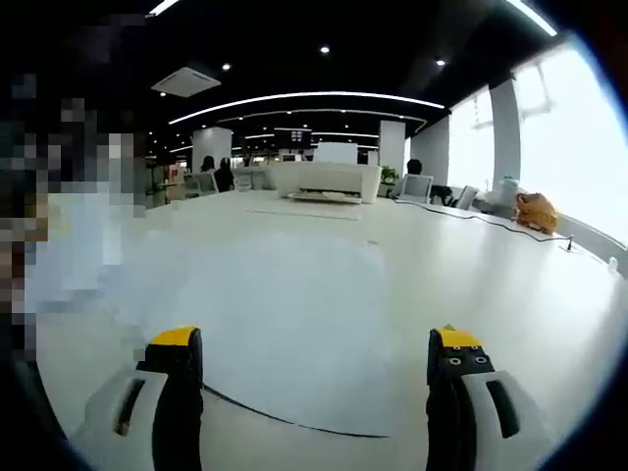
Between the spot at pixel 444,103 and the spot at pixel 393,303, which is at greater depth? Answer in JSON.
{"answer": "spot at pixel 444,103"}

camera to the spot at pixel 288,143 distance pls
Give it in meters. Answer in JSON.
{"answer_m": 3.0}

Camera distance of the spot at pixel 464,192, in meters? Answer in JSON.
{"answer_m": 1.2}

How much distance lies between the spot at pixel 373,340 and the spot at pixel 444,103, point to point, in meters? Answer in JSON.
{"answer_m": 4.8}

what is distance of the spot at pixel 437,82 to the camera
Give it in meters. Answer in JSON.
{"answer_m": 2.3}

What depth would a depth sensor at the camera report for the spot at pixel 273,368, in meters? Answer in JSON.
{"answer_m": 0.1}

